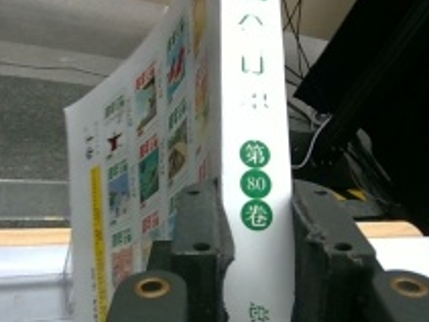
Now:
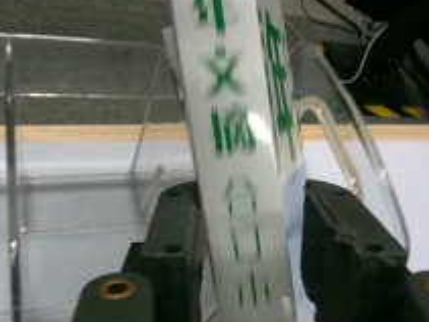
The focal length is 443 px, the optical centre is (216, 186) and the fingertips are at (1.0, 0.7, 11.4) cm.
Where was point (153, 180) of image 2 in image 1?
[79, 281]
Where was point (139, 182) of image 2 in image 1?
[68, 282]
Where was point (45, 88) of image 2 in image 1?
out of view
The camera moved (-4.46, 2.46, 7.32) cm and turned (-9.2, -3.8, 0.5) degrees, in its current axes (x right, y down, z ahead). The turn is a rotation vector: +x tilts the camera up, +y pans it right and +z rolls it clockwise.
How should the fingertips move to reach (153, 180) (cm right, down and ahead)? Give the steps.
Same point in image 1: (79, 281)
Lens distortion: small
Without the rotation = (79, 281) rotated by (9.2, 3.8, -0.5) degrees = (114, 208)
Shift in x = 114 − 153 = -39 px
Pixels from centre = 114 − 216 = -102 px
Depth = (focal length × move right − pixels from centre × move ahead) ÷ shift = (443 × (-4.46) − (-102) × 7.32) ÷ (-39) = (-1975.78 − (-746.64)) ÷ (-39) = -1229.14 ÷ (-39) = 31.5 cm
Right of the camera = (x − centre x) × depth ÷ focal length = (153 − 216) × 31.5 ÷ 443 = -4.5 cm
Down from the camera = (y − centre y) × depth ÷ focal length = (180 − 186) × 31.5 ÷ 443 = -0.4 cm
Offset = (right, down, depth) − fingertips = (-4.5, -0.4, 31.5) − (1.0, 0.7, 11.4) = (-5.5, -1.1, 20.1) cm
Would the fingertips close on that exact spot? no
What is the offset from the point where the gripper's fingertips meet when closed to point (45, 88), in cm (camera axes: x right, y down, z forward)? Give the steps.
Same point in image 1: out of view, so can't triangulate
Depth ≈ 24.1 cm
Right of the camera = (x − centre x) × depth ÷ focal length = (45 − 216) × 24.1 ÷ 443 = -9.3 cm
Down from the camera = (y − centre y) × depth ÷ focal length = (88 − 186) × 24.1 ÷ 443 = -5.3 cm
Offset = (right, down, depth) − fingertips = (-9.3, -5.3, 24.1) − (1.0, 0.7, 11.4) = (-10.3, -6.0, 12.7) cm
Would the fingertips close on that exact spot? no
